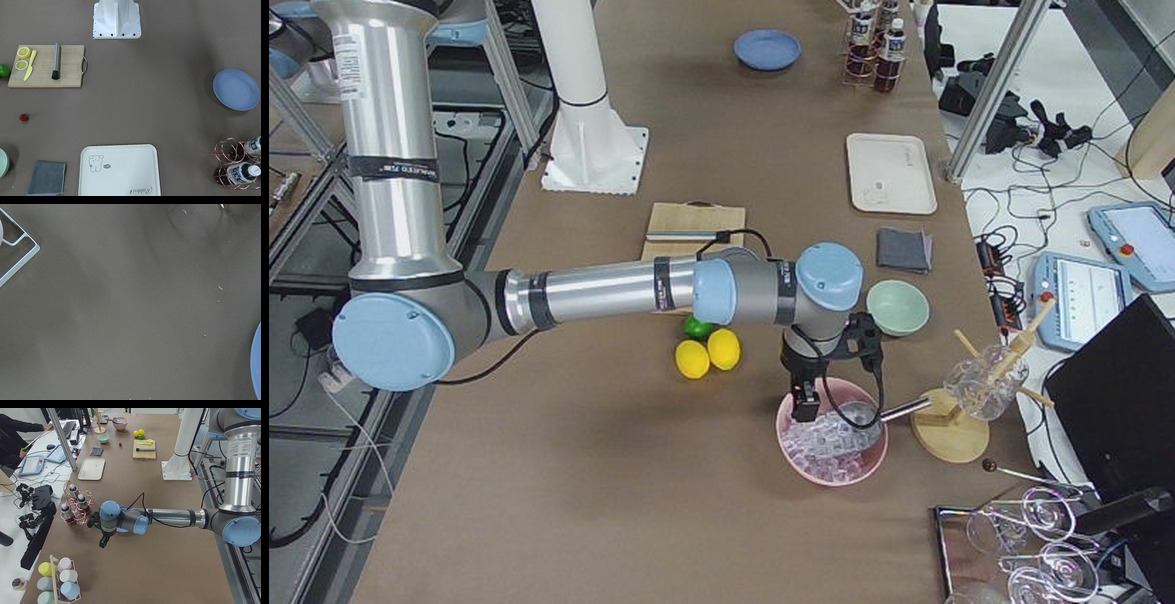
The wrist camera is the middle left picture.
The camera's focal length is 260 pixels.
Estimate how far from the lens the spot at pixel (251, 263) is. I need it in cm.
37.8 centimetres

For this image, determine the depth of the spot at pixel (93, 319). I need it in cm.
37.3 centimetres

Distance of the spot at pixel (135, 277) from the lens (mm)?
381 millimetres

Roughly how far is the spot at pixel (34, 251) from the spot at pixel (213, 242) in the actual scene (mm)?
266 millimetres

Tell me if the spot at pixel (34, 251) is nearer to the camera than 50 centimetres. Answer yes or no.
Yes

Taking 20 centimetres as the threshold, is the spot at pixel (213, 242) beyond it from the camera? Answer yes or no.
Yes

